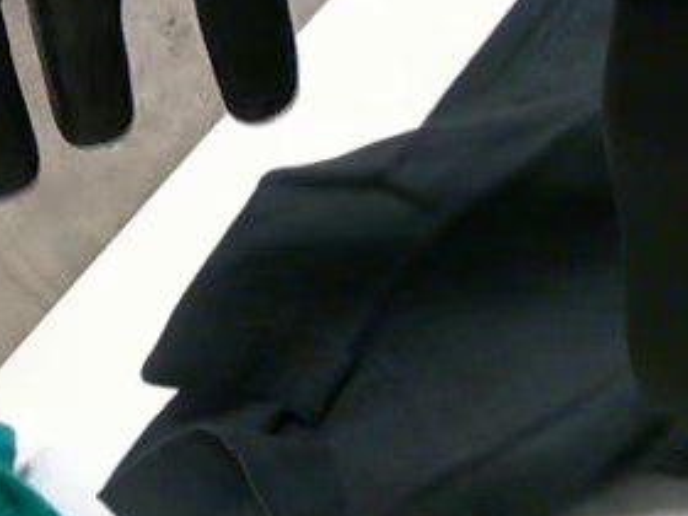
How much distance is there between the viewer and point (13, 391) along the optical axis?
0.598m

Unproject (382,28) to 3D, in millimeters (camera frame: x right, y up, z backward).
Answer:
(23, 151, -669)

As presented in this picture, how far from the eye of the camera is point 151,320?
0.534 meters

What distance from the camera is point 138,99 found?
725 mm

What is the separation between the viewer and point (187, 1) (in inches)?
29.43

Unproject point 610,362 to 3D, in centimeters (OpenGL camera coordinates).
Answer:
(7.2, -2.9, -27.1)

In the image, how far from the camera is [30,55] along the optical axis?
67.2cm

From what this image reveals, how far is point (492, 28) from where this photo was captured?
54.3 centimetres

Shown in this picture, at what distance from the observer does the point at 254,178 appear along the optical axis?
606 mm

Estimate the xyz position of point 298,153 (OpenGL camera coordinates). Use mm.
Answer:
(-28, 61, -584)

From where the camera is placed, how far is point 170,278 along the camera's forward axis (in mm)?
564

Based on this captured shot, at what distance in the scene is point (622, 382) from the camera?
261mm
